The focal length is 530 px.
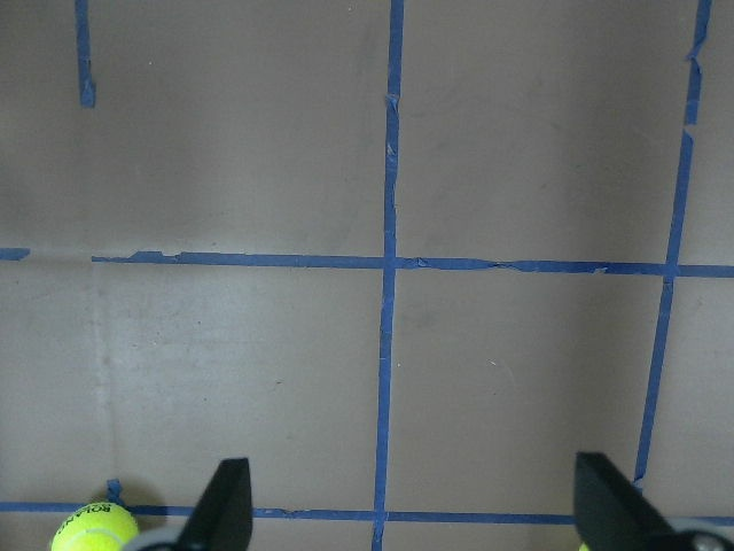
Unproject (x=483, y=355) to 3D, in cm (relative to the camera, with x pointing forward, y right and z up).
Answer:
(46.0, 9.5, -7.2)

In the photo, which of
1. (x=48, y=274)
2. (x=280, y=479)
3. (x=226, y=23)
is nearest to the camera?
(x=226, y=23)

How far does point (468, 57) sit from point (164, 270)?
300 millimetres

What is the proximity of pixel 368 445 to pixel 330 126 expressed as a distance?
27.9 centimetres

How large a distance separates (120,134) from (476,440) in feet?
1.301

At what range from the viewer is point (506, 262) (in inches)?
17.47

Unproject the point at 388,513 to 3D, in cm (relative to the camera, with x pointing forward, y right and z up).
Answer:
(49.1, 1.3, -22.4)

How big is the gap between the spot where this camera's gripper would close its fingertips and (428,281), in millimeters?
294

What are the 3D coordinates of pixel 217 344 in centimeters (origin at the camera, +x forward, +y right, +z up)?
(45.8, -13.5, -6.3)

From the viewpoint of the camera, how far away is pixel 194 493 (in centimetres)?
48.6

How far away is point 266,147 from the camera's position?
425 mm

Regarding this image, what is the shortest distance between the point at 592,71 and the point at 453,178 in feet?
0.441

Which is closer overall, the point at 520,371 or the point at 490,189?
the point at 490,189

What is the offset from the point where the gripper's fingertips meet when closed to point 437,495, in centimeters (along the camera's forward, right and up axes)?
(32.8, 4.8, -14.5)

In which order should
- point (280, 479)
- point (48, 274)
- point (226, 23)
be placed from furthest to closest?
point (280, 479)
point (48, 274)
point (226, 23)

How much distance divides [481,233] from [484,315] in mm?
70

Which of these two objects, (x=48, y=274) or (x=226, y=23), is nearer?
(x=226, y=23)

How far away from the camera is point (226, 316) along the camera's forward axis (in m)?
0.453

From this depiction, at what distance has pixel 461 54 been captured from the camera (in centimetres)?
41.1

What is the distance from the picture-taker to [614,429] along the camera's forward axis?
1.558 feet

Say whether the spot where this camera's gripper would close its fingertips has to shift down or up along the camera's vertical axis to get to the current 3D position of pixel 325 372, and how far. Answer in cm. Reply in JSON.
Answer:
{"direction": "down", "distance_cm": 2.8}

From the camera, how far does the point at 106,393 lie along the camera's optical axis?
0.466 metres

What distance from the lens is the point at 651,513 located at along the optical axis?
0.373 ft

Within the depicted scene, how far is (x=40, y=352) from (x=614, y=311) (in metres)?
0.496

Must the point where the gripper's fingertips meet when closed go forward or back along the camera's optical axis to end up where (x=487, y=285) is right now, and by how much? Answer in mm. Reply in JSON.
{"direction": "forward", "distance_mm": 288}

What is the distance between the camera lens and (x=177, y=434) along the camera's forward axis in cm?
47.4

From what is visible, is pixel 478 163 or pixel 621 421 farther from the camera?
pixel 621 421
